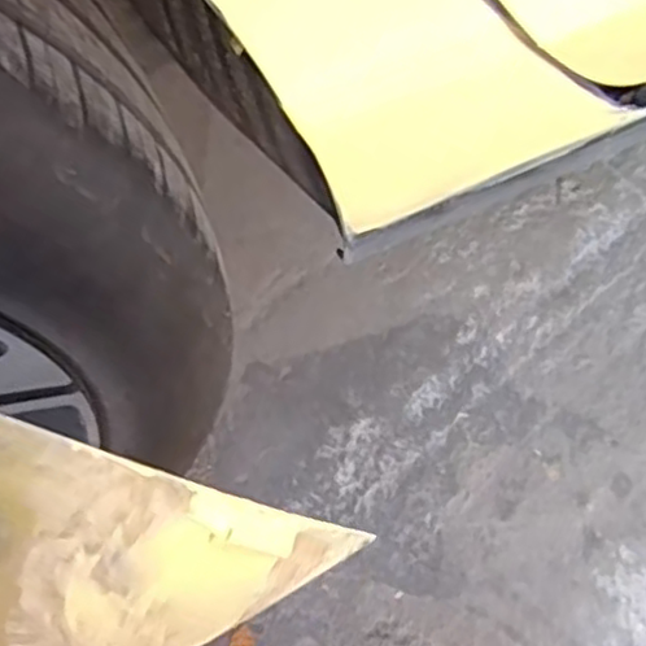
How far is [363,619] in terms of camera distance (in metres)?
0.65

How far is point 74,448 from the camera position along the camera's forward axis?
0.17m

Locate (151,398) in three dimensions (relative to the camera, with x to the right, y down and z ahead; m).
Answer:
(-0.093, 0.041, 0.449)

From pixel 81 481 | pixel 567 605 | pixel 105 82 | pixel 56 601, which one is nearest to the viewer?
pixel 81 481

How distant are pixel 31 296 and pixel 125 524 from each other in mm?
174

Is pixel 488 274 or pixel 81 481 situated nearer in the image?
pixel 81 481

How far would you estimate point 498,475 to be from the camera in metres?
0.69

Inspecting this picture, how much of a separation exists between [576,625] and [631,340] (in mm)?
261

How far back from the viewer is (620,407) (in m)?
0.71

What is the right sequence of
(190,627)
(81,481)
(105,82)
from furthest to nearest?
1. (105,82)
2. (190,627)
3. (81,481)

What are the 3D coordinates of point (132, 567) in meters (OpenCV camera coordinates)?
(-0.048, 0.062, 0.209)

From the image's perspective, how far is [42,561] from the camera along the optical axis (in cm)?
19.2

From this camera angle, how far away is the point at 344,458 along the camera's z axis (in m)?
0.71

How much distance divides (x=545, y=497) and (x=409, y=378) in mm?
158

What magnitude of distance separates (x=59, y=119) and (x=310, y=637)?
1.596 feet

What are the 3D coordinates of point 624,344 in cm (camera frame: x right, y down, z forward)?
(27.6, 1.9, 73.8)

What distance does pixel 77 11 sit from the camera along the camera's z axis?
358 millimetres

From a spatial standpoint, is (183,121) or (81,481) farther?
(183,121)

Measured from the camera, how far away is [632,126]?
47.1cm

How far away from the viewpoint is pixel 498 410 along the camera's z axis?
2.362 ft

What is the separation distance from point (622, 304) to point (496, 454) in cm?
19.3

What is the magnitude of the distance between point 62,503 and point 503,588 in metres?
0.55

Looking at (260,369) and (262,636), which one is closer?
(262,636)
